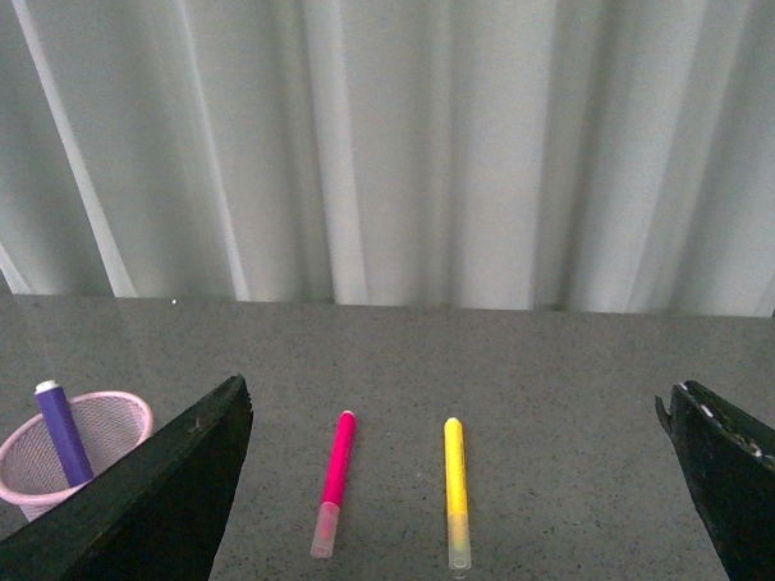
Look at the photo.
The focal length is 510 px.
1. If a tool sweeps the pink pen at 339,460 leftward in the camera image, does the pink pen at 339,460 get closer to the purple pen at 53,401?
Yes
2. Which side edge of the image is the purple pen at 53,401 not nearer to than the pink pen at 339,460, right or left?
Right
